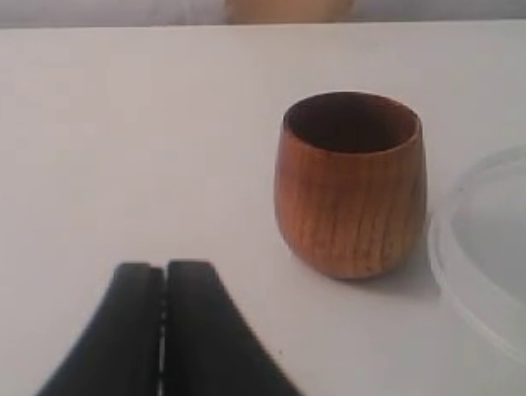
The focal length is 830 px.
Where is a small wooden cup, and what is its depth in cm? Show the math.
Location: (352, 157)
Opposite edges: (351, 92), (351, 277)
Size in the image = 277 - 92 = 185 px
Real size ≈ 9.1 cm
Distance from the camera = focal length · real size / size in the image = 830 · 9.1 / 185 = 40.8 cm
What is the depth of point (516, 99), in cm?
55.2
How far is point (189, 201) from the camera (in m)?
0.479
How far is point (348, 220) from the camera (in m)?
0.387
